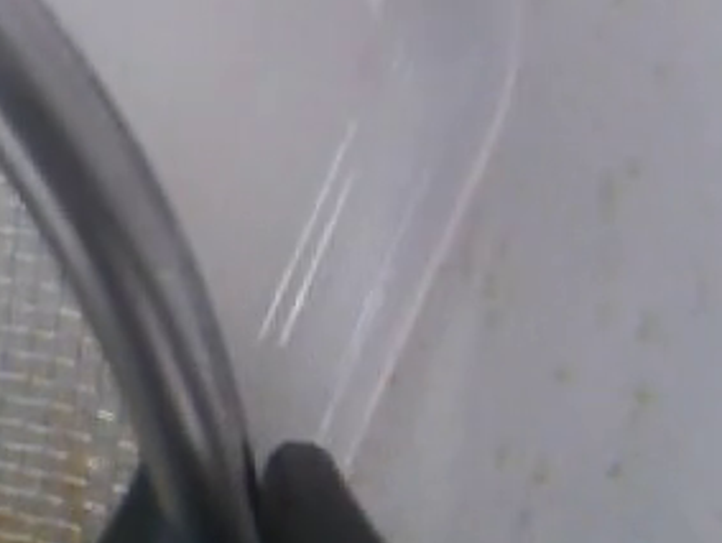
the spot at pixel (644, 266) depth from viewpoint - 18 centimetres.
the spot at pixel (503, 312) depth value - 18 centimetres.
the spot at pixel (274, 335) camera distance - 18 centimetres.
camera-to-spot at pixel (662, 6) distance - 17 centimetres.
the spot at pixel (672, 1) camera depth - 17 centimetres.
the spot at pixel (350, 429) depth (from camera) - 18 centimetres.
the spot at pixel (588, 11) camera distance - 17 centimetres.
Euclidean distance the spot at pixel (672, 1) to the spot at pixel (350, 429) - 7 centimetres.
